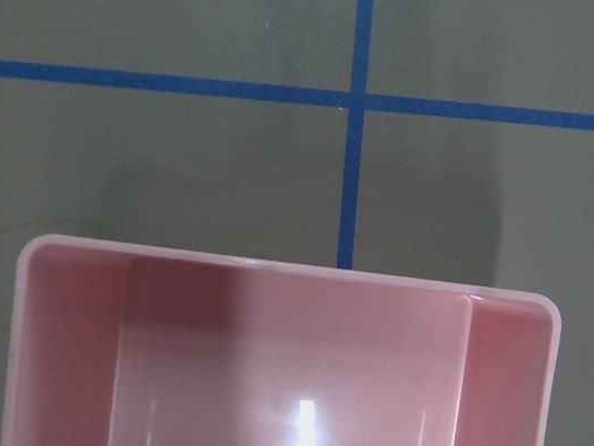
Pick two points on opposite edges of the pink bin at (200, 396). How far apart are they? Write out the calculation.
Physical size ~ 24.5 cm
Edges: (6, 385), (543, 436)
Size in the image = sqrt((543 - 6)**2 + (436 - 385)**2) = 539 px
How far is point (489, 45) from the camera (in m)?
0.332
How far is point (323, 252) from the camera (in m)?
0.333
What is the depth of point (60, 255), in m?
0.241
